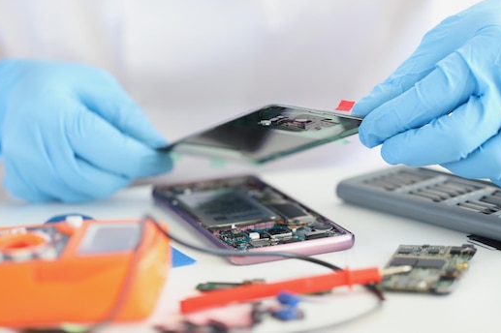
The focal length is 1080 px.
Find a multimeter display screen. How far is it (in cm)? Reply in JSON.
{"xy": [110, 238], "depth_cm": 56.7}
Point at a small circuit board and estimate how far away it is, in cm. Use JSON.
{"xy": [428, 268], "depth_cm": 61.4}
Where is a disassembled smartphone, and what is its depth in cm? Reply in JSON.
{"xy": [252, 218], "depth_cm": 69.4}
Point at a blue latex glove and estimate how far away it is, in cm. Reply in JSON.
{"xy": [63, 130], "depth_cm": 79.5}
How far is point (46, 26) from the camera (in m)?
0.957
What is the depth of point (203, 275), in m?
0.627
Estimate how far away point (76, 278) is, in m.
0.540
